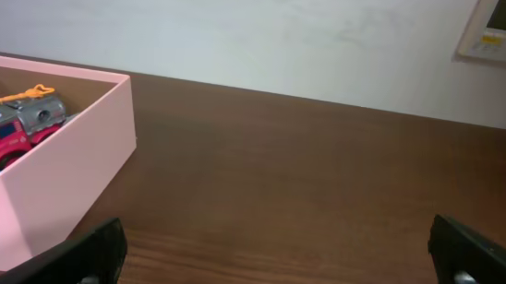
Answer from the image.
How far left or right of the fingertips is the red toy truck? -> In the left-right direction, the red toy truck is displaced from the claw by 10.3 inches left.
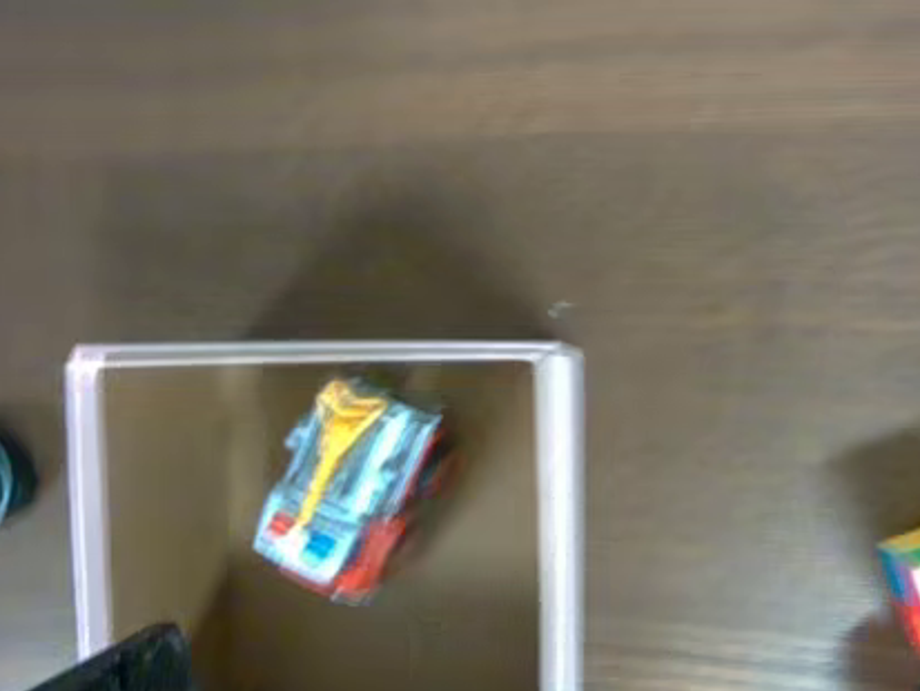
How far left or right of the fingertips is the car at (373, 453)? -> In the left-right direction, the car at (373, 453) is displaced from the claw by 2.7 inches left.
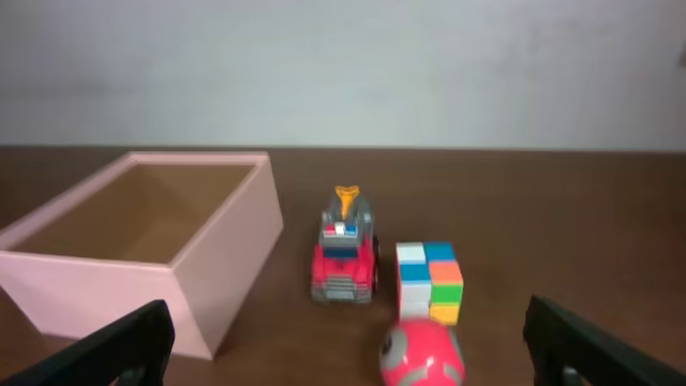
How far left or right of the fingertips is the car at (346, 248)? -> In the left-right direction, the car at (346, 248) is displaced from the claw by 0.2 inches right.
